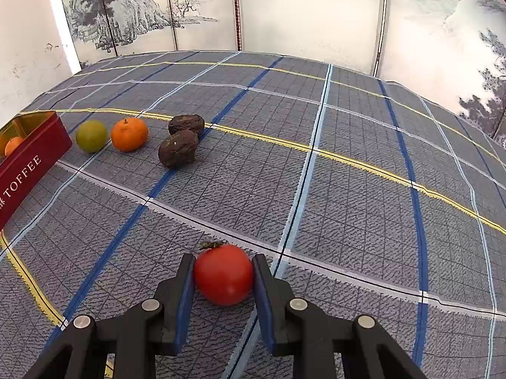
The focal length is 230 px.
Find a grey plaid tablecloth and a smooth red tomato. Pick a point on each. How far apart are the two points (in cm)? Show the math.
Grey plaid tablecloth: at (355, 211), depth ≈ 14.7 cm
Smooth red tomato: at (223, 273), depth ≈ 9.8 cm
Gap across the image ≈ 9.9 cm
Depth gap = 14.7 - 9.8 = 4.9 cm
Total distance = √(gap across the image² + depth gap²) = √(9.9² + 4.9²) = 11.0 cm
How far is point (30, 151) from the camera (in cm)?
18.4
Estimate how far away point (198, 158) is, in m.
0.19
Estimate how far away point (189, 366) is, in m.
0.09
